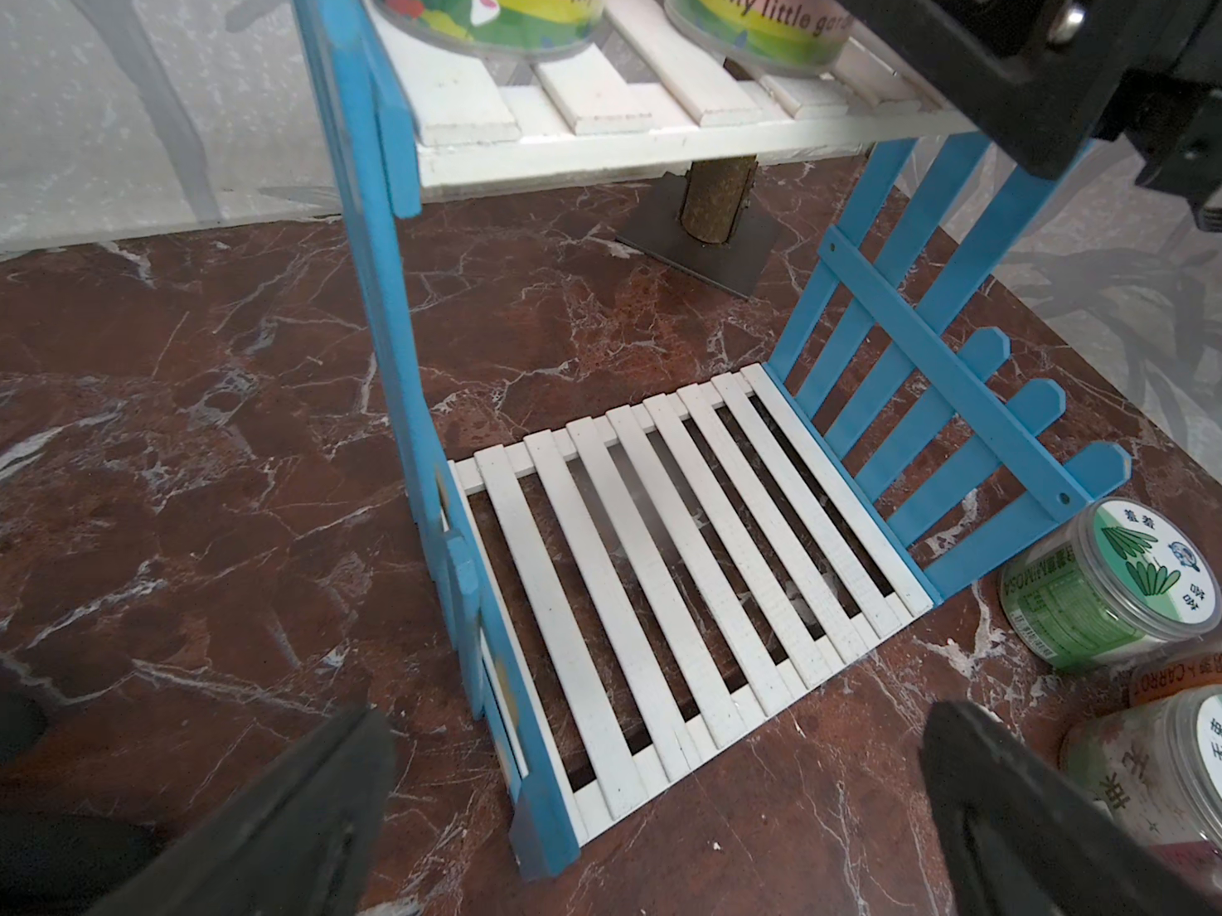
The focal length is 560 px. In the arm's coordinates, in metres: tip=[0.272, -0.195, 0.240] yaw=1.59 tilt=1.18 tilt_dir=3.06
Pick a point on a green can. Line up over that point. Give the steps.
Green can: at (1108, 593)
Where the gripper would land: (550, 850)
Gap right in the picture ≈ 0.312 m
Gap up in the picture ≈ 0.114 m
Picture right, in the arm's axes = (cos(yaw), sin(yaw)) = (cos(1.59), sin(1.59)) = (-0.019, 1.000)
Picture up, in the arm's axes = (-sin(yaw), cos(yaw)) = (-1.000, -0.019)
Move = gap right × picture right + gap up × picture up = 0.312 × (-0.019, 1.000) + 0.114 × (-1.000, -0.019) = (-0.120, 0.310) m
New position = tip + move = (0.272, -0.195) + (-0.120, 0.310) = (0.152, 0.115) m
Length of the move = √((-0.120)² + 0.310²) = 0.332 m
Already lined up (within 0.02 m)? 0.332 ≥ 0.02, so no
